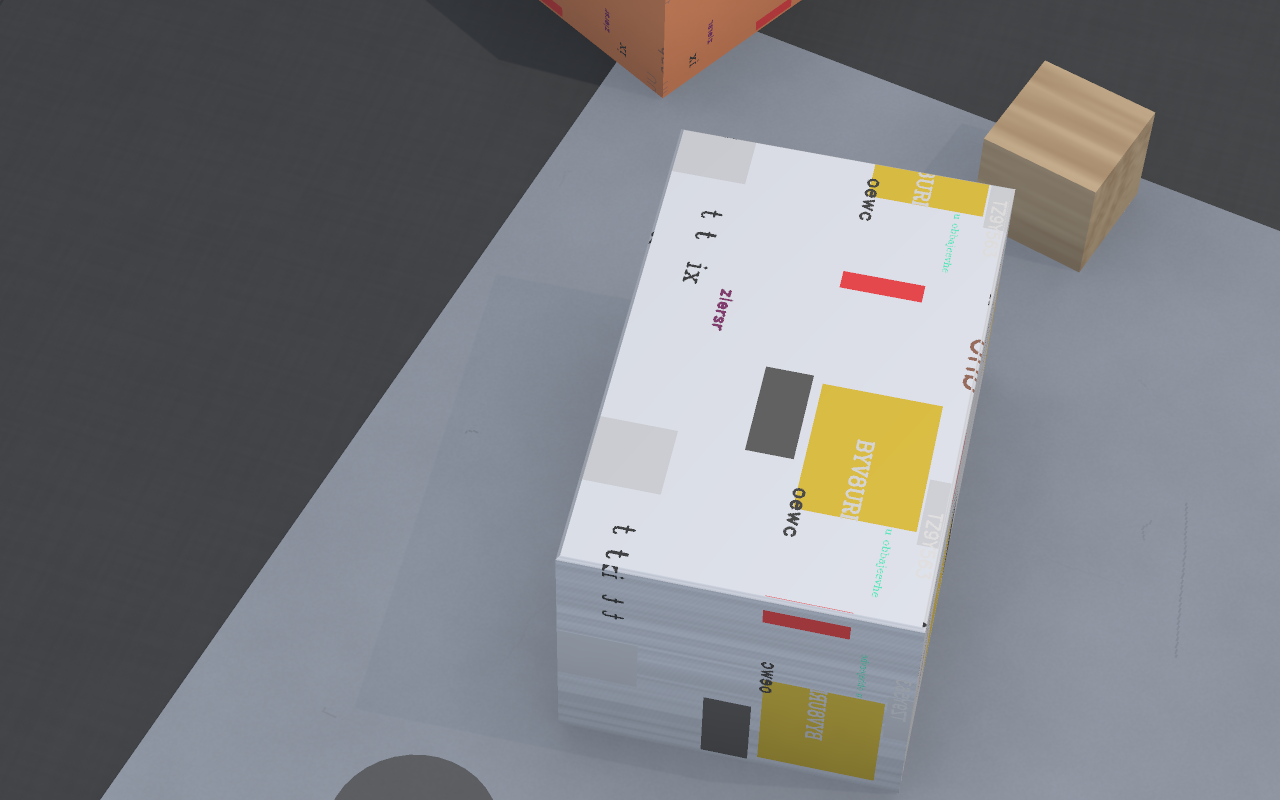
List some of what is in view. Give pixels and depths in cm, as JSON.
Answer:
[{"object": "block", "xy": [1066, 162], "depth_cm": 74.2}]

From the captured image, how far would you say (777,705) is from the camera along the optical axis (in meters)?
0.656

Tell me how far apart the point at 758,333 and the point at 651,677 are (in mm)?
78

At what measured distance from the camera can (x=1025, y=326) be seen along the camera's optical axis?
752 mm

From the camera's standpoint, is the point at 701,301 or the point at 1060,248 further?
the point at 1060,248

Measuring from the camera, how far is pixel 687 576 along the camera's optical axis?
2.055 ft

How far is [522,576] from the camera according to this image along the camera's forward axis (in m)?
0.707

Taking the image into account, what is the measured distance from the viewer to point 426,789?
53.0cm

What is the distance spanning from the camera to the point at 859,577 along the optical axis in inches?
24.68

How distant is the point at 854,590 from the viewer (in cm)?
62.5

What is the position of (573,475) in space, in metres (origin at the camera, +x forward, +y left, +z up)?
(0.724, 0.016, -0.018)

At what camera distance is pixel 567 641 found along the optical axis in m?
0.654

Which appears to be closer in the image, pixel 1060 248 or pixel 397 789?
pixel 397 789

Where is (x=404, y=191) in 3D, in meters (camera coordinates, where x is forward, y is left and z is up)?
(0.775, 0.060, 0.053)

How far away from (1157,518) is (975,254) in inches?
3.42

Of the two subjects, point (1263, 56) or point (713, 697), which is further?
point (1263, 56)

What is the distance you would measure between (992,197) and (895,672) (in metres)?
0.117

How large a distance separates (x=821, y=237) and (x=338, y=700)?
15.0 centimetres
